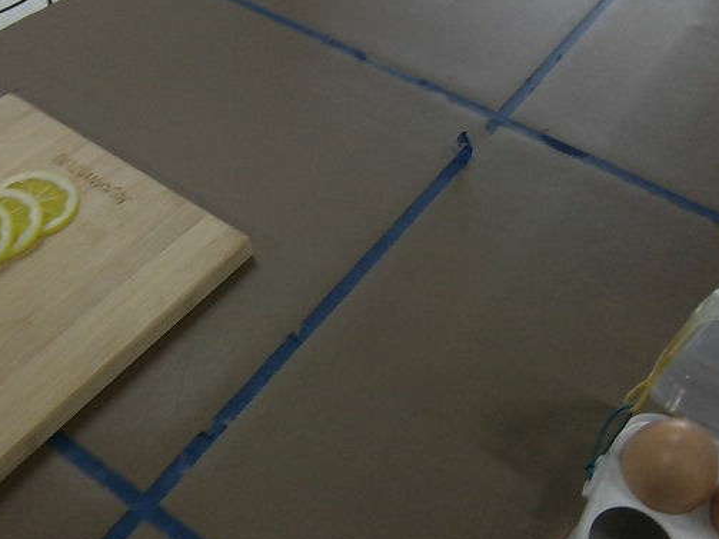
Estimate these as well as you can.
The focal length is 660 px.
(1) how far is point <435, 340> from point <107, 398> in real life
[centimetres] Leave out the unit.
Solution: 19.3
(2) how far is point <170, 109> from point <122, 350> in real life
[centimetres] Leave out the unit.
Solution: 23.4
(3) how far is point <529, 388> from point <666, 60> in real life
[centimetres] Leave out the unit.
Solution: 38.0
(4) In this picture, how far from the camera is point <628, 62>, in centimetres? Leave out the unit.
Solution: 60.0
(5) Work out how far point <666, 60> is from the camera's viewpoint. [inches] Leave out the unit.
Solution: 23.8
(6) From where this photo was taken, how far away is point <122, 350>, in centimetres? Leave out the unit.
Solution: 37.3
